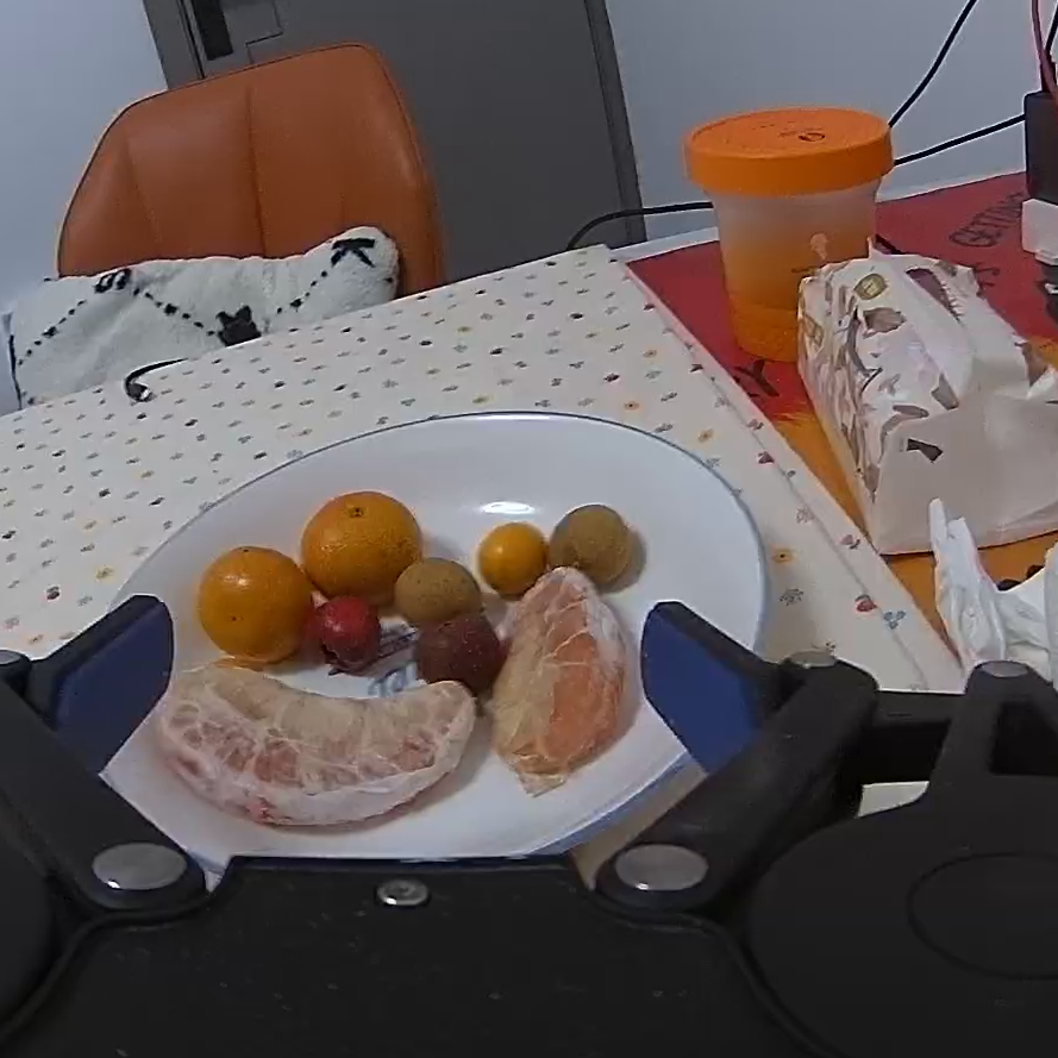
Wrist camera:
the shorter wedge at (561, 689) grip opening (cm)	4
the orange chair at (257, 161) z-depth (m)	0.99
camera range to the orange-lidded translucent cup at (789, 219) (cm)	36
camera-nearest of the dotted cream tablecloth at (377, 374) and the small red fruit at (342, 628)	small red fruit
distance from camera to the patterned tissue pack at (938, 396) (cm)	24
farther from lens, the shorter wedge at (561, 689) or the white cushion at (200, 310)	white cushion
